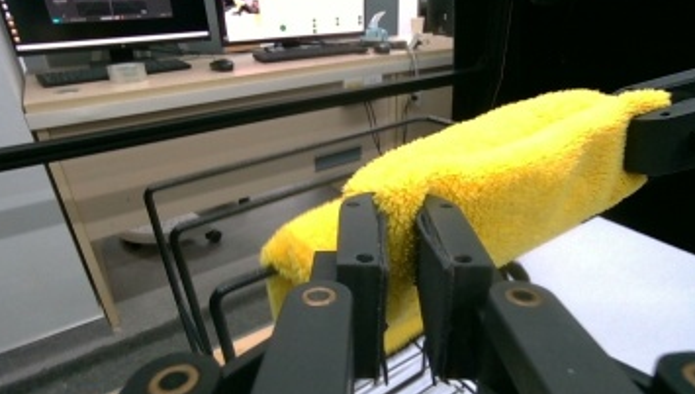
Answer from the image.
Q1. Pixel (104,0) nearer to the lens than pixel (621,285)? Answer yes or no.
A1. No.

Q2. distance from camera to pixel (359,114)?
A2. 1.7 m.

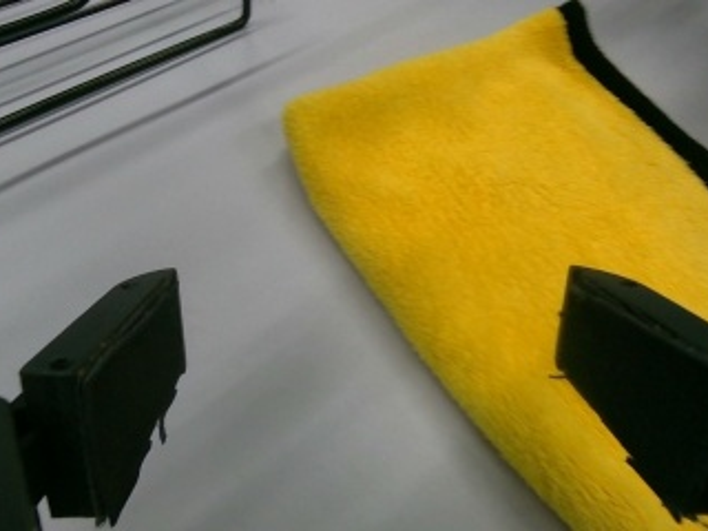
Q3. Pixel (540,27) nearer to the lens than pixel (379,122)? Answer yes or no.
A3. No.

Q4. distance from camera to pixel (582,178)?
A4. 0.2 m.

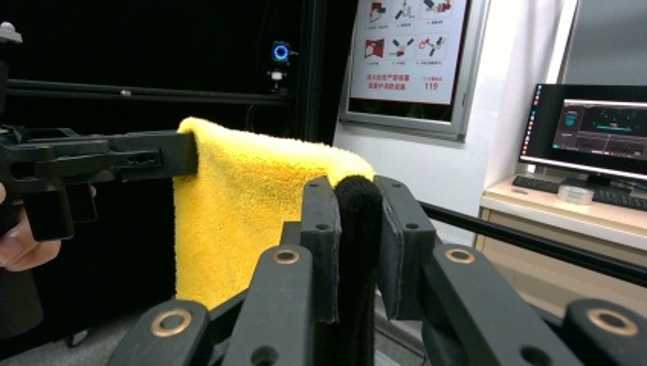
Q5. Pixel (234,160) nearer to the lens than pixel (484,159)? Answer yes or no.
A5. Yes.

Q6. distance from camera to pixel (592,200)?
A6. 1.2 m.

